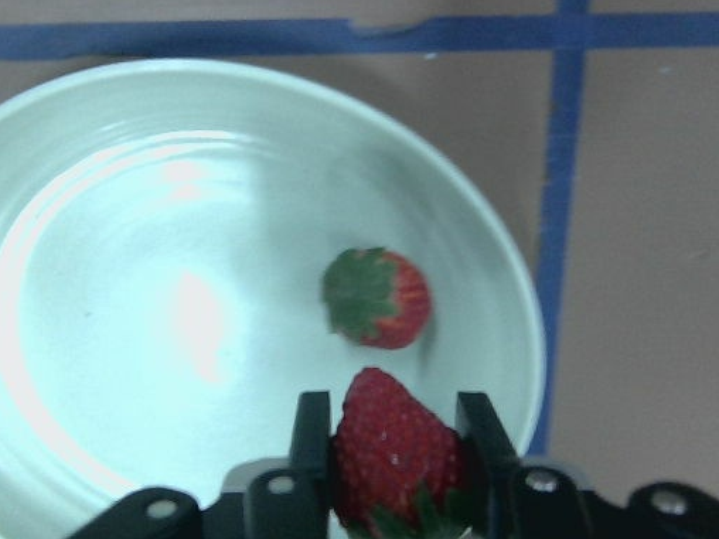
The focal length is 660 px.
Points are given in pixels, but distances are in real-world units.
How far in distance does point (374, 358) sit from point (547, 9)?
0.12 m

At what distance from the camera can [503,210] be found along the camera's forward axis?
211 millimetres

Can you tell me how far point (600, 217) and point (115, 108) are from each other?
150mm

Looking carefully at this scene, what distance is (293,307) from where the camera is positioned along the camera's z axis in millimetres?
214

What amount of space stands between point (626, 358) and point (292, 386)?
119mm

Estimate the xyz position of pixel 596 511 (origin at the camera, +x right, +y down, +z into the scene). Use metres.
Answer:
(0.039, 0.040, 0.109)

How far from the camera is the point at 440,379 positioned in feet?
0.74

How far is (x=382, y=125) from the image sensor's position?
176 mm

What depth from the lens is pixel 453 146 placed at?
0.661 ft

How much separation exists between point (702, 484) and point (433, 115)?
0.19 metres

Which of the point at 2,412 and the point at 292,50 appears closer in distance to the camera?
the point at 292,50

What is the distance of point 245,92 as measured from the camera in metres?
0.17

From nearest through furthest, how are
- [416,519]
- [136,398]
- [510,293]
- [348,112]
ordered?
[416,519]
[348,112]
[510,293]
[136,398]

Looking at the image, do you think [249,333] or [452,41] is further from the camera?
[249,333]

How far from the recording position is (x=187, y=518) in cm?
10.2

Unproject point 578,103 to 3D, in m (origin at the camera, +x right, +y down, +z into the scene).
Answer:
(0.065, -0.049, 0.198)

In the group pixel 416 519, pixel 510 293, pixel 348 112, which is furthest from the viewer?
pixel 510 293

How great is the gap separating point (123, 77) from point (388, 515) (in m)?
0.12

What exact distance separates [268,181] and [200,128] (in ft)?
0.08

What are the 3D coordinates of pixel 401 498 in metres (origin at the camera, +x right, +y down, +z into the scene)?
(0.008, 0.044, 0.129)

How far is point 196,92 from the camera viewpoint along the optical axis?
0.571 ft

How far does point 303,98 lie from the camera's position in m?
0.17

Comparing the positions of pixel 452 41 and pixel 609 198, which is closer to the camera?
pixel 452 41
